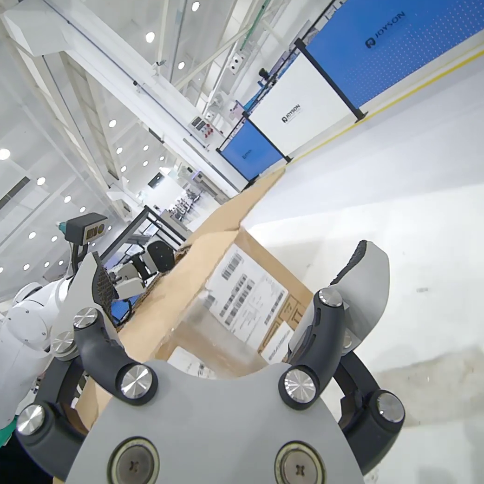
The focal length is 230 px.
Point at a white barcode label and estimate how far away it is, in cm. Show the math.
Position in the image: (248, 305)
Opposite edges: (222, 323), (266, 271)
Apparent size = √((266 - 222)² + (323 - 271)²) = 68 px
True size ≈ 7.4 cm
Distance from the camera = focal length · true size / apparent size = 230 · 7.4 / 68 = 25.0 cm
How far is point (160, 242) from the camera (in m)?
0.403
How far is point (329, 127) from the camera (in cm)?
304.1
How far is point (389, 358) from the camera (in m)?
0.193
